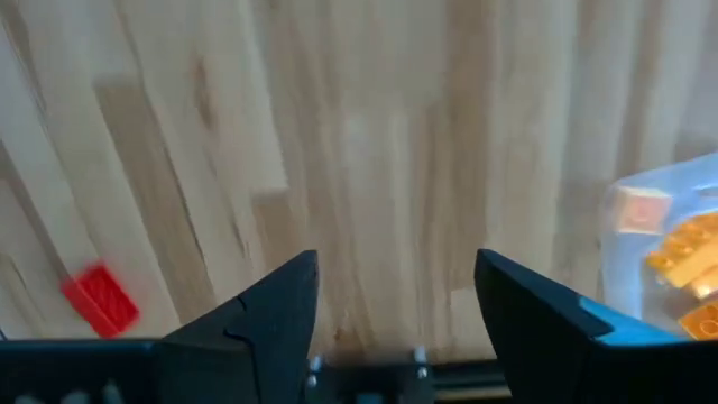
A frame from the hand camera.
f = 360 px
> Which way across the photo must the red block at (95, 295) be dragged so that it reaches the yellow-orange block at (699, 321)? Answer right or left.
right
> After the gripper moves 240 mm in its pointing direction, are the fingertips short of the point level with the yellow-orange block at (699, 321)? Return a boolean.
False
